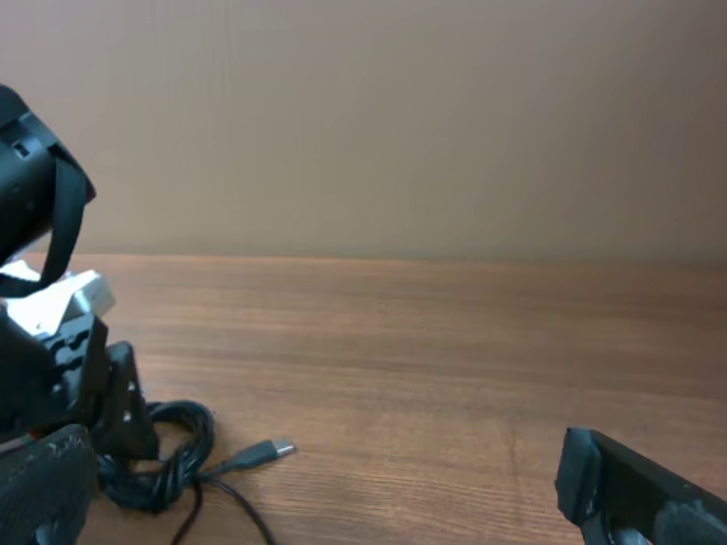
sensor-to-point at (x=706, y=193) distance: 58.5 centimeters
lens-to-point at (x=97, y=53) distance: 57.4 centimeters
the point at (x=439, y=174) depth: 60.4 centimeters
the point at (x=135, y=467) distance from viewpoint: 32.6 centimeters
